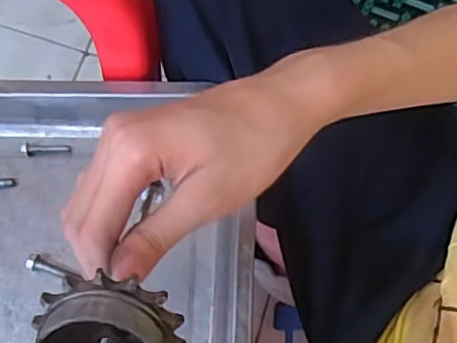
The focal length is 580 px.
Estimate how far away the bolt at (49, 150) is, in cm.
48.6
